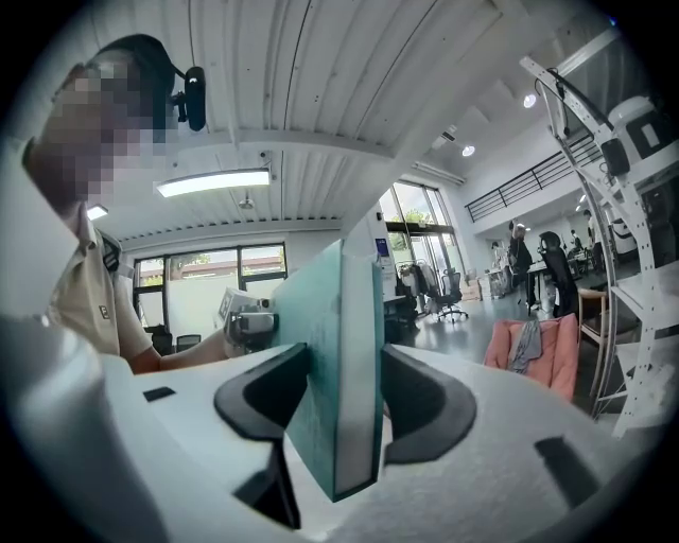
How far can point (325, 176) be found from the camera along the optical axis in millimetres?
2074

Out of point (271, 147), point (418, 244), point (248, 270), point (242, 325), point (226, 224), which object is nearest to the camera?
point (242, 325)

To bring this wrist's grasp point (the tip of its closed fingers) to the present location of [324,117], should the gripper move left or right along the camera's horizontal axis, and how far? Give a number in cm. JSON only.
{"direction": "left", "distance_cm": 14.8}

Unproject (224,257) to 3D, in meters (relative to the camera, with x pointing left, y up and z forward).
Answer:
(2.362, 0.178, 2.854)

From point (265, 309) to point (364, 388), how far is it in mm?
274

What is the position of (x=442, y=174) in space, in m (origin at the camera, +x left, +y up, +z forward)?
(-3.944, 3.519, 5.049)

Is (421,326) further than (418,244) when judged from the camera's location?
No

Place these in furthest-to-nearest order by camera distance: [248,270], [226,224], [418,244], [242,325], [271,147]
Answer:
[418,244] > [248,270] > [226,224] > [271,147] > [242,325]

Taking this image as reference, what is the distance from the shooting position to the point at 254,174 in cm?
131.7

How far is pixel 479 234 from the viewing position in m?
5.210

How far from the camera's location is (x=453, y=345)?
2.008 meters

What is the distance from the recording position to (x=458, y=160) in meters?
4.704

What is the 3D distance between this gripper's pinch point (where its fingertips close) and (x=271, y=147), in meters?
1.817

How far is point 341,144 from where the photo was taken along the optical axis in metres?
1.445

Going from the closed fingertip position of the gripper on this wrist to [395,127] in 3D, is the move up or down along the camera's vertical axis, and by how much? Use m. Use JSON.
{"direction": "up", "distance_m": 1.575}

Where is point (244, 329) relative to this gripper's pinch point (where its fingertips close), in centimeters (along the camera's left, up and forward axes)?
(14.8, -5.0, 12.2)

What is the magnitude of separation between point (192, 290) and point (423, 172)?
7490mm

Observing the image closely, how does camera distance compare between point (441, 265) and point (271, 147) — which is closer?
point (271, 147)

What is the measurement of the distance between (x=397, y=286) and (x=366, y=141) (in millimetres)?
3024

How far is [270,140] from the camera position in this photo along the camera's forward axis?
120.3cm

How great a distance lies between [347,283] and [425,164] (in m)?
6.304

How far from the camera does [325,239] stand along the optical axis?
131.70 inches

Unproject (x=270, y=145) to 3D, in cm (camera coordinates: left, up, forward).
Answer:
(67.5, 115.6, 125.5)

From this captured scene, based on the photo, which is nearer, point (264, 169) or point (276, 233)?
point (264, 169)

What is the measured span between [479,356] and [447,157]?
254.23 inches

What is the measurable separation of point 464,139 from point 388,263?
5.091m

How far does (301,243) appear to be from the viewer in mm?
3170
